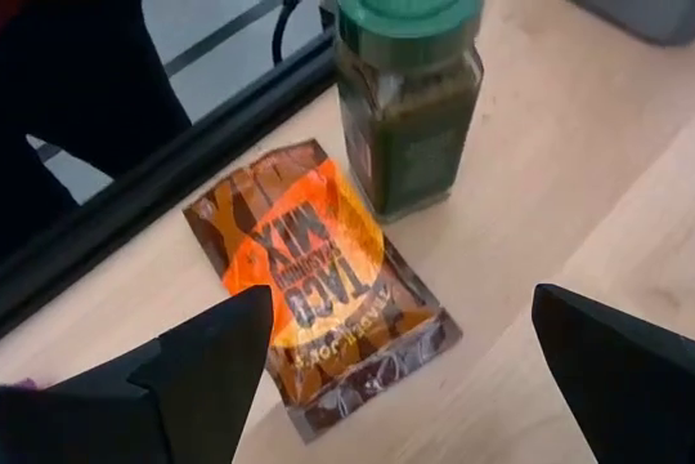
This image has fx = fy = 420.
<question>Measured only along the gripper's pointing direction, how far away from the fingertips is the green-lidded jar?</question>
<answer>4.1 centimetres</answer>
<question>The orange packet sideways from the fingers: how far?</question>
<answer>2.3 centimetres left</answer>
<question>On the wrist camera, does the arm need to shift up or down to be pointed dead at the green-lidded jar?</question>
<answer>Up</answer>
